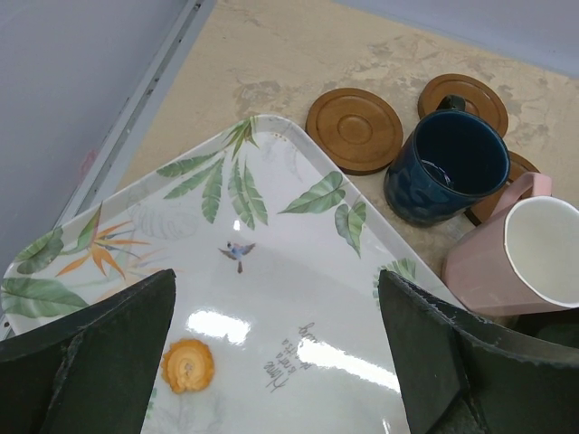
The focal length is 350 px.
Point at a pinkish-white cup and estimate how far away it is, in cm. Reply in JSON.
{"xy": [519, 285], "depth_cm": 24.0}
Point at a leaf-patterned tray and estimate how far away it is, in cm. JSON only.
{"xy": [276, 249], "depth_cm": 33.2}
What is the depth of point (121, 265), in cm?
31.1
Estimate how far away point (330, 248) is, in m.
0.339
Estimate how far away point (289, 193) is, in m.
0.355
